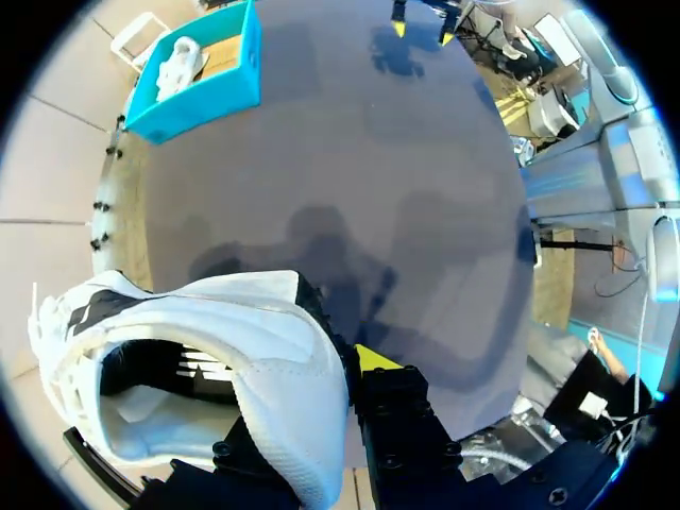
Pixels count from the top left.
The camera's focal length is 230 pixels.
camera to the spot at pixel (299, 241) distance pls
41.4 cm
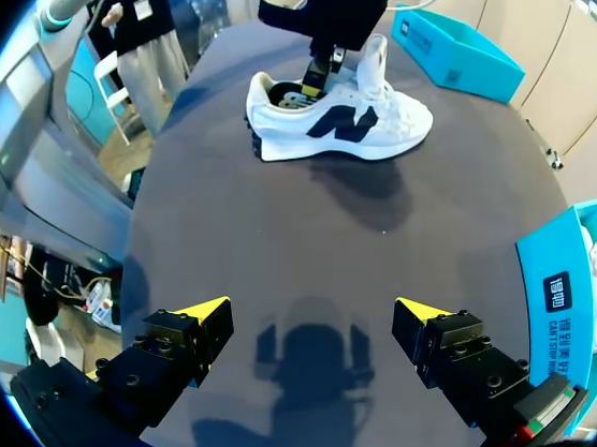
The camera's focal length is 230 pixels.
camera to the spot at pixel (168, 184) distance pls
33.3 cm
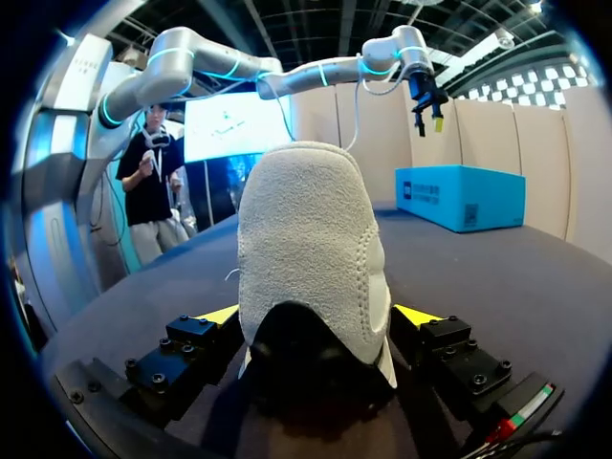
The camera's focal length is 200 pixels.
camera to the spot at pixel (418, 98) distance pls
42.6 cm
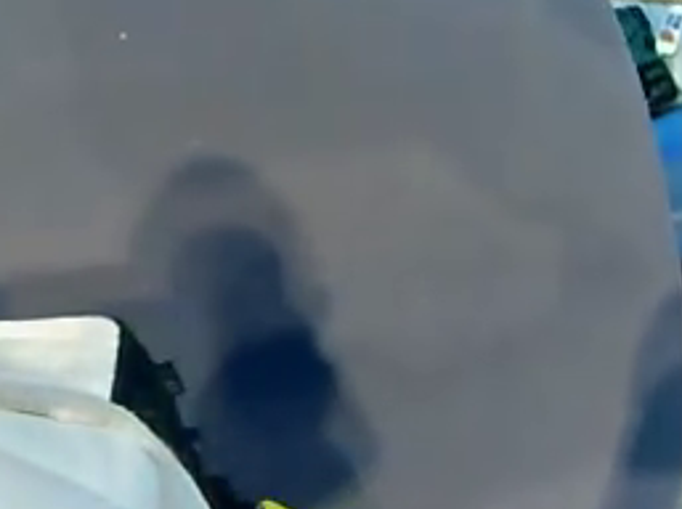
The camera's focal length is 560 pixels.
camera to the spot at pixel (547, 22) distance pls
39.8 cm
